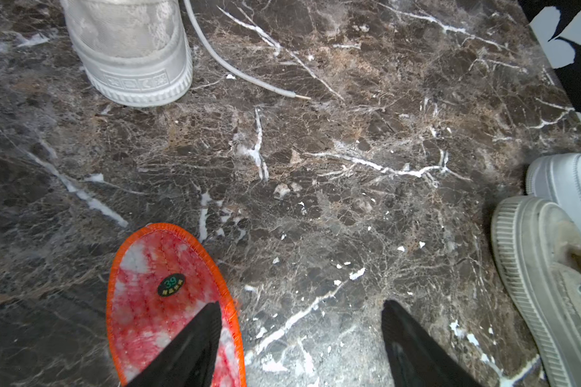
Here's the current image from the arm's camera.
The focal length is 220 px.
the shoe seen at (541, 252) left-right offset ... 0.251 m right
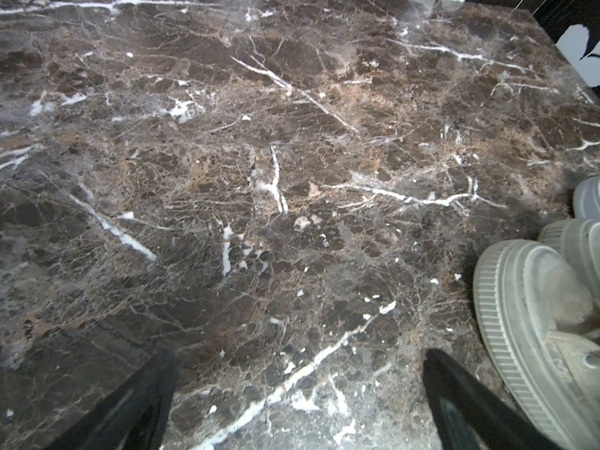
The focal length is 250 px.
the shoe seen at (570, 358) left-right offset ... 0.206 m right
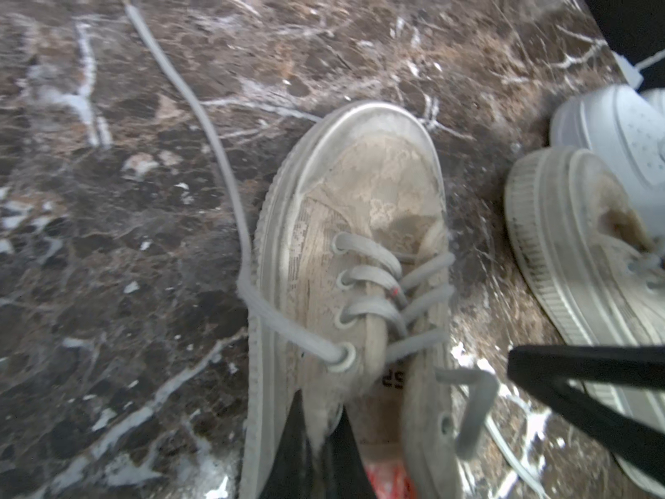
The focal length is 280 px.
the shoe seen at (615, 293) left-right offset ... 0.199 m right
